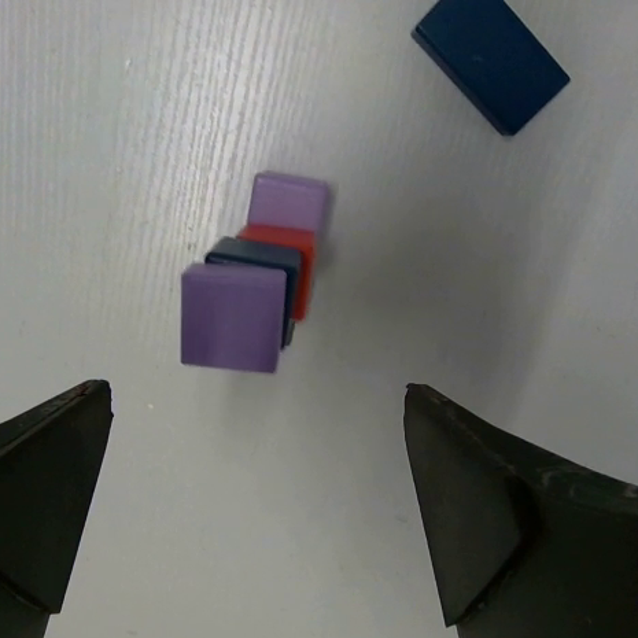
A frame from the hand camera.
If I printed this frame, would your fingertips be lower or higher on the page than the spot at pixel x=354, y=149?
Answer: Lower.
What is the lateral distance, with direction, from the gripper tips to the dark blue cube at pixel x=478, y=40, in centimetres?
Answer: Right by 8.4 cm.
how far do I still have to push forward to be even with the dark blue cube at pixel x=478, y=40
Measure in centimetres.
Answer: 14.0 cm.
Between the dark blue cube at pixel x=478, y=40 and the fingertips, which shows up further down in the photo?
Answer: The fingertips.
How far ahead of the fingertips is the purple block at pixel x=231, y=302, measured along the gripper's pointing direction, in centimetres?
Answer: 2.6 cm.
